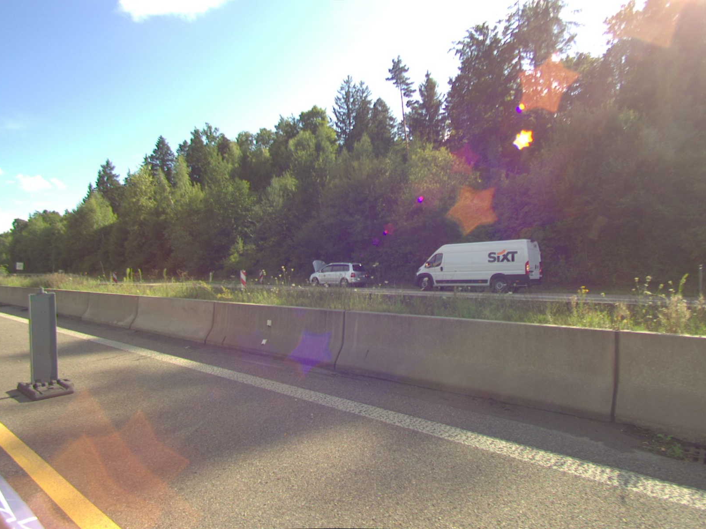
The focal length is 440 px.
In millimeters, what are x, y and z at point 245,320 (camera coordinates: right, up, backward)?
(-1976, -1001, -8035)

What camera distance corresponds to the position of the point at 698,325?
14.2 ft

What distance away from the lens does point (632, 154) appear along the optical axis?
2282 centimetres

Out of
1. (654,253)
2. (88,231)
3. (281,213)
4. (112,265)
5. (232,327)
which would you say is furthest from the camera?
(88,231)

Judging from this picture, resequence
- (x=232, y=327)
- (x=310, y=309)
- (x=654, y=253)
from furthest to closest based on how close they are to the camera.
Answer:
(x=654, y=253) → (x=232, y=327) → (x=310, y=309)

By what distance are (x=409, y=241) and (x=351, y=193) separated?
6.09 m

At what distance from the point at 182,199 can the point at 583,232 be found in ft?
145

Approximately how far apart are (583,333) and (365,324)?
2.79 meters

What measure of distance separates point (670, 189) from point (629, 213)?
2038mm

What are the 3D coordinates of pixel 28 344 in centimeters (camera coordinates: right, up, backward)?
(-667, -160, -888)

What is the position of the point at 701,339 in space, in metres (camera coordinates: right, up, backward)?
(3.00, -0.63, -3.89)

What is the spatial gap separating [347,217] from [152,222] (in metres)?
33.5

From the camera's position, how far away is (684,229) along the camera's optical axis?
21923mm

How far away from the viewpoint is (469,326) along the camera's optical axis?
5198 mm

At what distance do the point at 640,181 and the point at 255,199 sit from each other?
50197mm

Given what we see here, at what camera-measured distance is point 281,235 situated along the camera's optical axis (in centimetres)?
4111

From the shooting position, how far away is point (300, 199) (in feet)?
134

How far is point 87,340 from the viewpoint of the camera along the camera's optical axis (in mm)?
9300

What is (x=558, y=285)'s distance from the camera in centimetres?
2471

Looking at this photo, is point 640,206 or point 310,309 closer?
point 310,309

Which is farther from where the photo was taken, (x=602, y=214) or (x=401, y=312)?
(x=602, y=214)

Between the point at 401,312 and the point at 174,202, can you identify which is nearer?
the point at 401,312

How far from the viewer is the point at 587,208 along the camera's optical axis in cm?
2339
